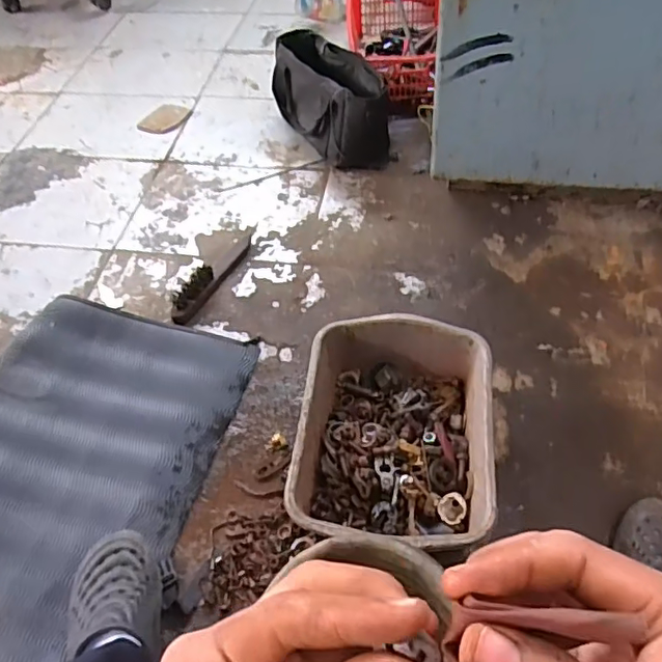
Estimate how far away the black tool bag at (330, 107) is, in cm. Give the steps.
Endpoints: (330, 41), (330, 164)
Actual size ≈ 27.3 cm
Size in the image = 164 − 41 = 123 px
Focal length ≈ 580 px
Distance = focal length × actual size ÷ size in the image = 580 × 27.3 ÷ 123 = 128.7 cm
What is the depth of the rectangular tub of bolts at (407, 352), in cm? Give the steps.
Endpoints: (416, 314), (417, 547)
Actual size ≈ 34.1 cm
Size in the image = √((417 − 416)² + (547 − 314)²) = 233 px
Distance = focal length × actual size ÷ size in the image = 580 × 34.1 ÷ 233 = 84.9 cm
